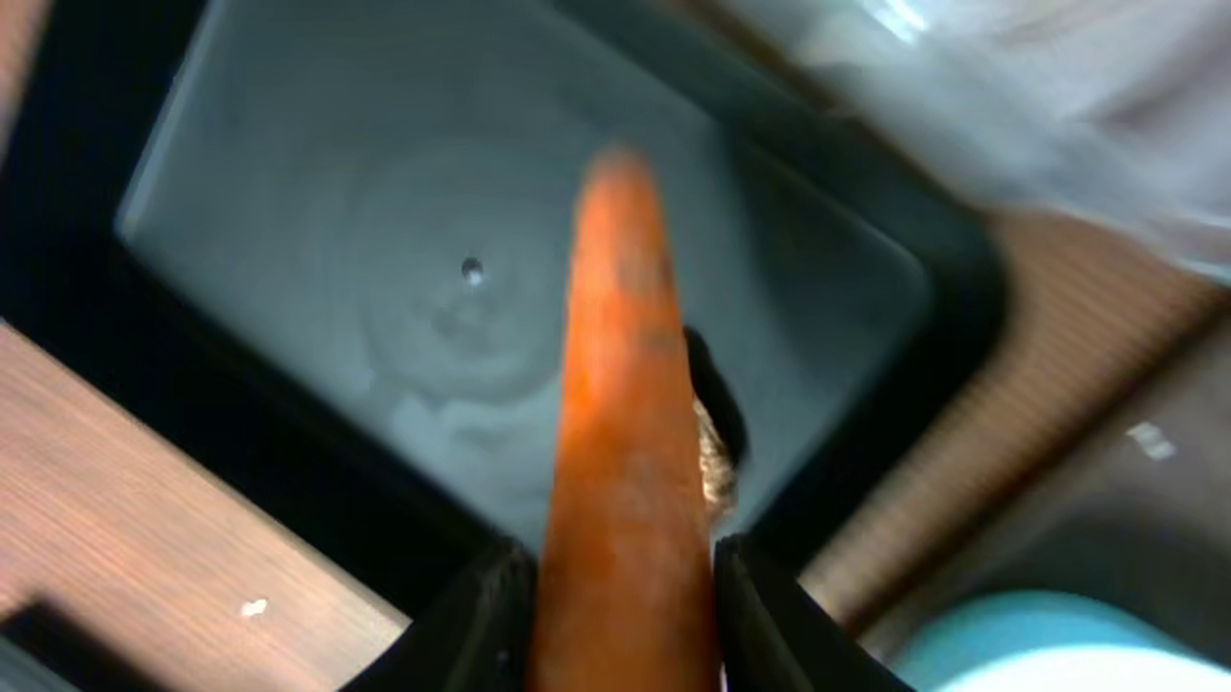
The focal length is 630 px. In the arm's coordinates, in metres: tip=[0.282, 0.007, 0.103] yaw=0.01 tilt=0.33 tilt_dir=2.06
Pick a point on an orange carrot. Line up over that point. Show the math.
Orange carrot: at (626, 637)
Going straight down, the gripper lands at: (614, 567)
Offset right in the picture: about 0.005 m
Offset up in the picture: about 0.002 m
Picture right, in the arm's axes = (cos(yaw), sin(yaw)) = (cos(0.01), sin(0.01)) = (1.000, 0.010)
Picture up, in the arm's axes = (-sin(yaw), cos(yaw)) = (-0.010, 1.000)
Move = offset right * picture right + offset up * picture up = 0.005 * (1.000, 0.010) + 0.002 * (-0.010, 1.000) = (0.005, 0.002) m
Goal = tip + move = (0.282, 0.007) + (0.005, 0.002) = (0.287, 0.009) m
Distance to move = sqrt(0.005^2 + 0.002^2) = 0.005 m
Lined up before moving (within 0.02 m)? 0.005 < 0.02, so yes
